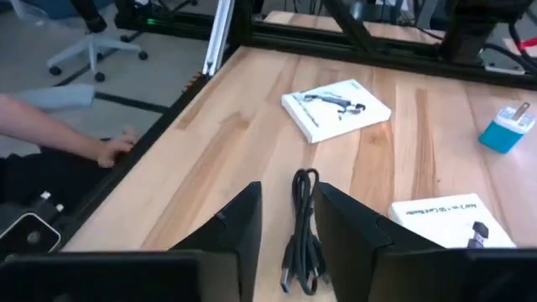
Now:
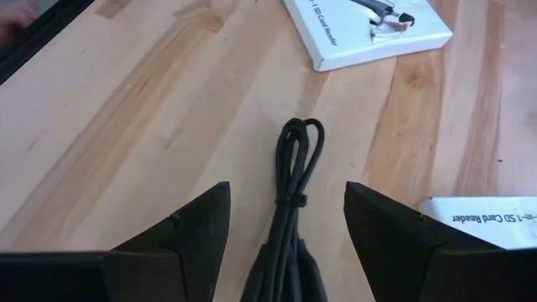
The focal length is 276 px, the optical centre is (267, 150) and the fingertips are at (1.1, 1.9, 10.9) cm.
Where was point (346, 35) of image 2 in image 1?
[324, 121]
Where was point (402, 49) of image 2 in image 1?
[362, 123]
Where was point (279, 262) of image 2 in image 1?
[302, 244]
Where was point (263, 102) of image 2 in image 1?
[280, 165]
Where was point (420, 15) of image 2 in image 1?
[369, 103]
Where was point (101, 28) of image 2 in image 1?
[178, 137]
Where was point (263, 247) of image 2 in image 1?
[292, 237]
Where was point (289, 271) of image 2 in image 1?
[308, 249]
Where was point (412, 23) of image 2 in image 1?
[364, 108]
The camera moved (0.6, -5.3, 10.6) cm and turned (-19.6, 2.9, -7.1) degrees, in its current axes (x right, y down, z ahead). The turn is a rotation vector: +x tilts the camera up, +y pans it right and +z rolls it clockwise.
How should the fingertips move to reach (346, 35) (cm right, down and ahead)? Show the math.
Same point in image 1: (324, 121)
Lens distortion: small
Corrected for the turn = (324, 121) rotated by (19.6, -2.9, 7.1) degrees = (324, 26)
Disparity in x = 324 − 346 = -22 px
Pixels from centre = 324 − 267 = 57 px
Depth = (focal length × move right − pixels from centre × move ahead) ÷ disparity = (276 × 0.6 − 57 × 10.6) ÷ (-22) = (165.6 − 604.2) ÷ (-22) = -438.6 ÷ (-22) = 19.9 cm
Right of the camera = (x − centre x) × depth ÷ focal length = (346 − 267) × 19.9 ÷ 276 = 5.7 cm
Down from the camera = (y − centre y) × depth ÷ focal length = (35 − 150) × 19.9 ÷ 276 = -8.3 cm
From the fingertips = (right, down, depth) − fingertips = (5.7, -8.3, 19.9) − (1.1, 1.9, 10.9) = (4.6, -10.2, 9.0) cm
Between the fingers? no
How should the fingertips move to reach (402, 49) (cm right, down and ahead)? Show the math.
Same point in image 1: (362, 123)
Lens distortion: small
Corrected for the turn = (362, 123) rotated by (19.6, -2.9, 7.1) degrees = (363, 35)
Disparity in x = 363 − 402 = -39 px
Pixels from centre = 363 − 267 = 96 px
Depth = (focal length × move right − pixels from centre × move ahead) ÷ disparity = (276 × 0.6 − 96 × 10.6) ÷ (-39) = (165.6 − 1017.6) ÷ (-39) = -852 ÷ (-39) = 21.8 cm
Right of the camera ≈ 10.9 cm
Down from the camera ≈ -8.2 cm
From the fingertips = (right, down, depth) − fingertips = (10.9, -8.2, 21.8) − (1.1, 1.9, 10.9) = (9.8, -10.1, 10.9) cm
Between the fingers? no
